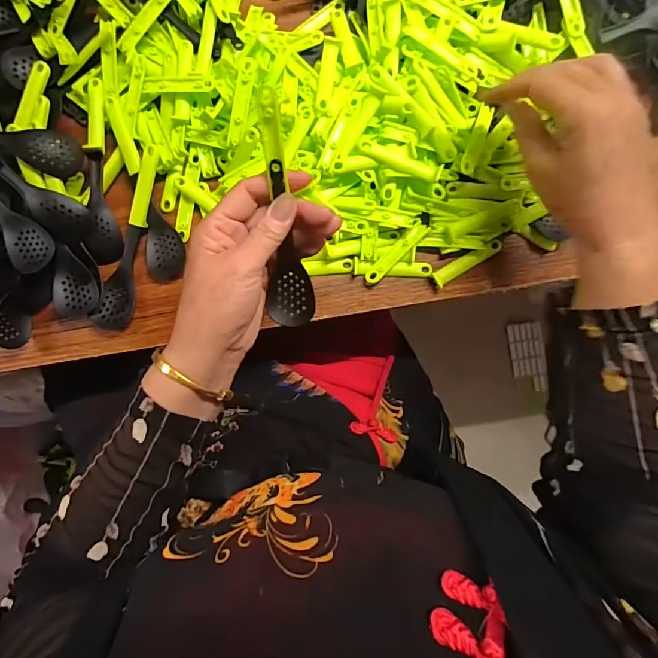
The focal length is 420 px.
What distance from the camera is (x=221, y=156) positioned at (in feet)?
1.266

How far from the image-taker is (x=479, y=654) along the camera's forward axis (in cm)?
21.6

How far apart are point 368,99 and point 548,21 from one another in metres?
0.183

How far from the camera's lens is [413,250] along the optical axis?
40.2 centimetres

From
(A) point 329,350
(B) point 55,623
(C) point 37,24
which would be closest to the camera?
(B) point 55,623

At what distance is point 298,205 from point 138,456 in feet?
0.688

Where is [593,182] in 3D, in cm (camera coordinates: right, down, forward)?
(17.5, -9.9, 29.3)

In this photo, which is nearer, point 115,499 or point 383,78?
point 115,499

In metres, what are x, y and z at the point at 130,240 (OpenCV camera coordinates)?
(-0.193, -0.086, 0.380)

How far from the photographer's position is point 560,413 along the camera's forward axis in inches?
15.06

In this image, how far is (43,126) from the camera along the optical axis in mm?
342

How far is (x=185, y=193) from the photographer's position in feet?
1.258

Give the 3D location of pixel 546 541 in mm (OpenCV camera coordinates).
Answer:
(124, 122, 272)

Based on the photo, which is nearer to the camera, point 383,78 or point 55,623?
point 55,623

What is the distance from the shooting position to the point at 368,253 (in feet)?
1.309

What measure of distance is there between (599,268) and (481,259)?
0.110m

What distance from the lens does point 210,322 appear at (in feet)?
0.883

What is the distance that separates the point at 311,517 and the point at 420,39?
0.397 metres

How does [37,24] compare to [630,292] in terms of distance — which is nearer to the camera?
[630,292]

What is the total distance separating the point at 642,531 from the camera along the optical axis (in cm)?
28.6

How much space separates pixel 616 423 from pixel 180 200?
407mm

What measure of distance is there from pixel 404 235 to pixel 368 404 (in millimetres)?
188

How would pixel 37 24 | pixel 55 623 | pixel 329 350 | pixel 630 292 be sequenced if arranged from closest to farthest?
1. pixel 55 623
2. pixel 630 292
3. pixel 37 24
4. pixel 329 350
